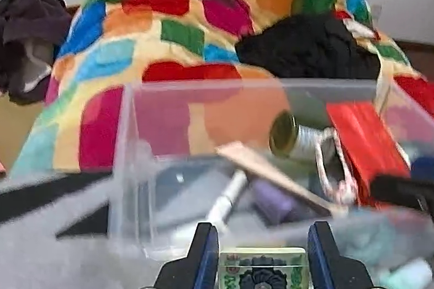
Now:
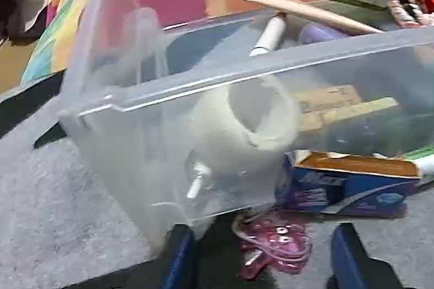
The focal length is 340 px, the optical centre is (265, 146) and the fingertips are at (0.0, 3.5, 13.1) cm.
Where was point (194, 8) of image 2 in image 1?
[179, 145]
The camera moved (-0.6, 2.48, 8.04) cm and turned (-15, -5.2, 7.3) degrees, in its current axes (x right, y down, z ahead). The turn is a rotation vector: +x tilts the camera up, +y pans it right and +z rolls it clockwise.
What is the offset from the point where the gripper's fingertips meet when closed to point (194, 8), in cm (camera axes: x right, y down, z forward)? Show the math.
In image 1: (179, 145)
Lens distortion: too large to triangulate
Depth by eye ~ 21.3 cm
Right of the camera ~ -4.8 cm
Down from the camera ~ -9.4 cm
From the fingertips = (right, down, depth) - fingertips = (-4.8, -9.4, 21.3) - (0.0, 3.5, 13.1) = (-4.8, -12.9, 8.2) cm
Would closing now pinch that exact spot? no
